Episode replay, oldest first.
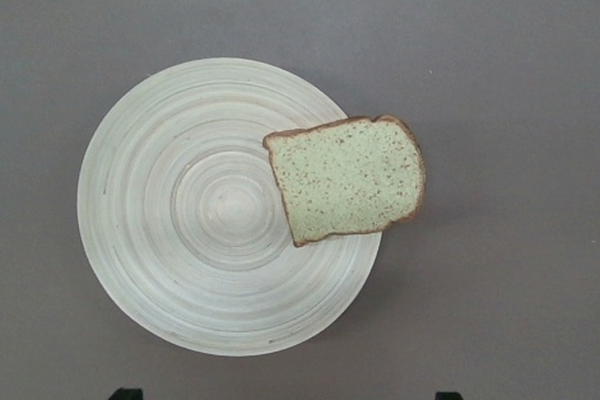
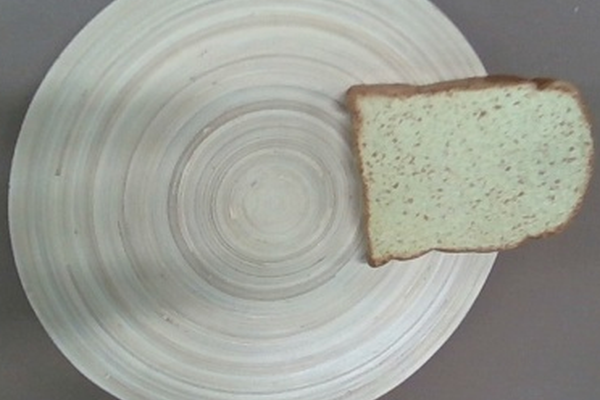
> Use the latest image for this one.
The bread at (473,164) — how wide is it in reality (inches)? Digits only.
5.5
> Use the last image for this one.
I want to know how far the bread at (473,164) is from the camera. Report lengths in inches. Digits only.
14.9
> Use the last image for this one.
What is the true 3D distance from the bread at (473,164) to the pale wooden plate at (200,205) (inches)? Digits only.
6.6
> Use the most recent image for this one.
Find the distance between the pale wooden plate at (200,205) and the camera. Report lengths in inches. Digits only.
15.2
